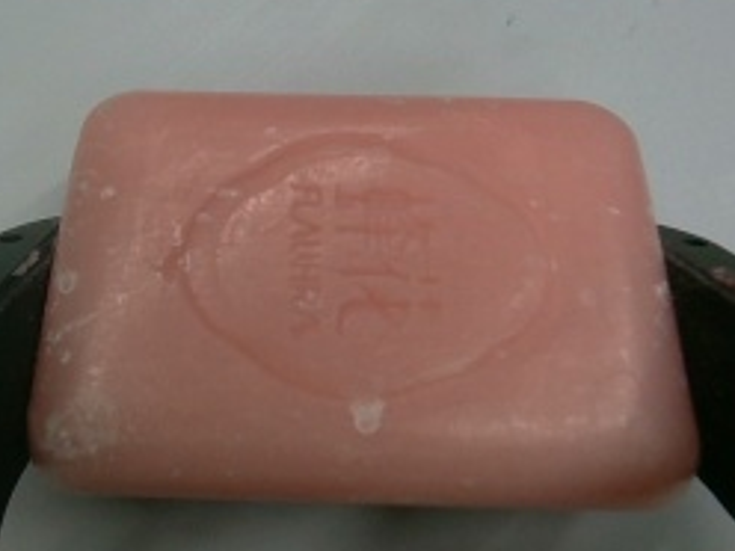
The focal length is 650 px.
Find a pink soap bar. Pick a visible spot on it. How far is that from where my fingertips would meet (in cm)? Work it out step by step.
Where the fingertips would meet: pixel (330, 259), depth ≈ 11.4 cm
Pink soap bar: pixel (360, 315), depth ≈ 6.7 cm
Ahead = object depth − fingertip depth = 6.7 − 11.4 = -4.7 cm
Right of the fingertips ≈ -0.1 cm
Down from the fingertips ≈ 0.3 cm
Straight-line distance = √(ahead² + right² + down²) = √((-4.7)² + (-0.1)² + 0.3²) = 4.7 cm
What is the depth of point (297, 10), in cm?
12.8
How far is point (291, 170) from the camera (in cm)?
7.2
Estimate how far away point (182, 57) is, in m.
0.123
